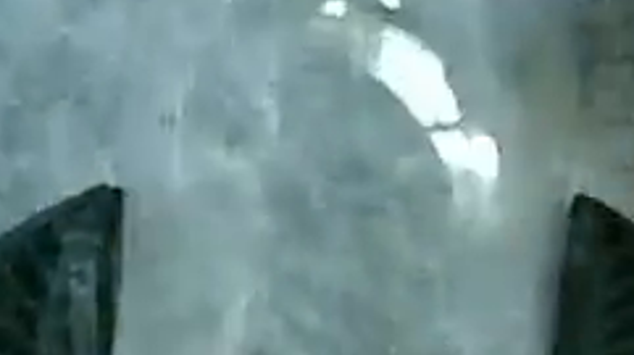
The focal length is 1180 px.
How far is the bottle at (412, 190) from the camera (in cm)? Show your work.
True span: about 4.7 cm
Edges: (126, 184), (568, 194)
Span in the image = sqrt((568 - 126)^2 + (194 - 184)^2) = 442 px
Depth = focal length * true span / span in the image = 1180 * 4.7 / 442 = 12.5 cm
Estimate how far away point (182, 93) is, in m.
0.123
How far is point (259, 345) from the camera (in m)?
0.126
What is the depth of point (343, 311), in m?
0.125
